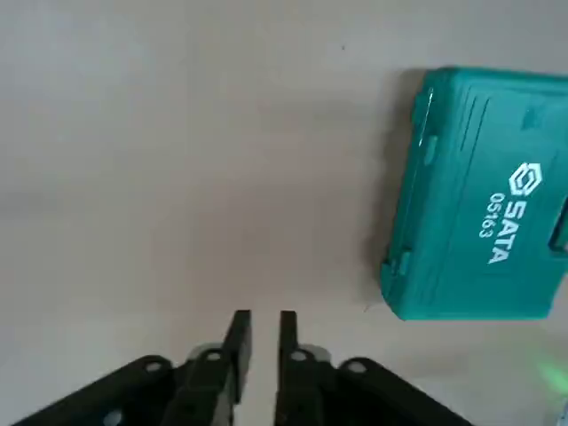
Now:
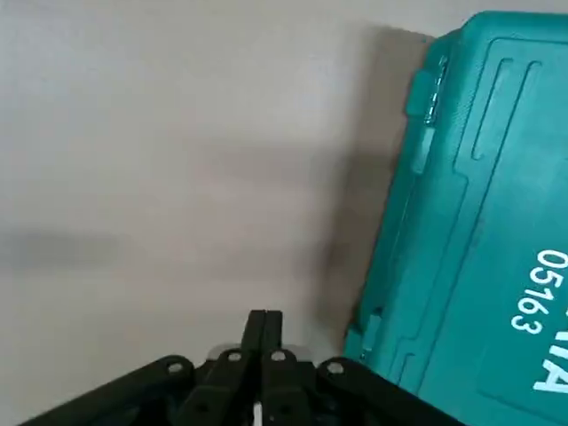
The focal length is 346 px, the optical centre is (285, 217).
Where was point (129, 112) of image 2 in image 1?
[245, 142]
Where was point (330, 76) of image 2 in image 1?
[360, 105]
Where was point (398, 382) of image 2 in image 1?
[411, 291]
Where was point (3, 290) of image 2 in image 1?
[186, 243]
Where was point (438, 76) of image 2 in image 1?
[428, 99]
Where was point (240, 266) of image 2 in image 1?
[310, 225]
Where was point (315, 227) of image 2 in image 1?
[356, 199]
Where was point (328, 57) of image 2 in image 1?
[358, 94]
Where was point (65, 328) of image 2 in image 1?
[215, 264]
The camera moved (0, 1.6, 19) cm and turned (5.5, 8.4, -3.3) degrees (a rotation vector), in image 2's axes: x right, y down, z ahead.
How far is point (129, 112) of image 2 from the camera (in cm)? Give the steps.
Match in image 1: (245, 142)
Lens distortion: small
Corrected for the turn = (245, 142) rotated by (-5.5, -8.4, 3.3) degrees = (197, 171)
Parallax in x = 197 - 129 = 68 px
Pixels from centre = 197 - 285 = -88 px
Depth = (focal length * move right - pixels from centre * move ahead) / parallax = (346 * 0 - (-88) * 19) / 68 = (0 - (-1672)) / 68 = 1672 / 68 = 24.6 cm
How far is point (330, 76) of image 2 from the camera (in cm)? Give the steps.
Match in image 1: (360, 105)
Lens distortion: small
Corrected for the turn = (360, 105) rotated by (-5.5, -8.4, 3.3) degrees = (312, 146)
Parallax in y = 146 - 76 = 70 px
Pixels from centre = 146 - 217 = -71 px
Depth = (focal length * move down - pixels from centre * move ahead) / parallax = (346 * 1.6 - (-71) * 19) / 70 = (553.6 - (-1349)) / 70 = 1902.6 / 70 = 27.2 cm
